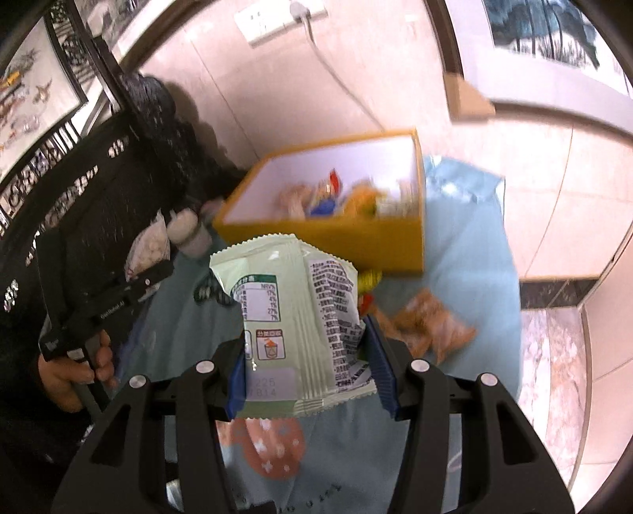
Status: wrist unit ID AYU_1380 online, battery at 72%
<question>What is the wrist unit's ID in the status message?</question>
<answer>The wrist unit's ID is AYU_1380.</answer>
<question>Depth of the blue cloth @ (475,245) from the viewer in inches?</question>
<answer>12.2</answer>
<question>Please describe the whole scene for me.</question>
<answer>A black gripper holds a pale green packet above a surface covered with a blue cloth. Behind it are an open box of small items and some orange-brown packets, with a tiled wall at the back. On the left, a person's hand holds a black device near some dark, ornate furniture.</answer>
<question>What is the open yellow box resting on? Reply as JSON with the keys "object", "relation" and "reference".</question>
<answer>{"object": "open yellow box", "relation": "on", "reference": "blue cloth"}</answer>
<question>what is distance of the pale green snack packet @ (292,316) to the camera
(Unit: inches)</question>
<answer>3.9</answer>
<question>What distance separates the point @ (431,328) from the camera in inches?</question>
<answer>9.5</answer>
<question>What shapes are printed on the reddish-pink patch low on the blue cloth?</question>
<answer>Small white stars</answer>
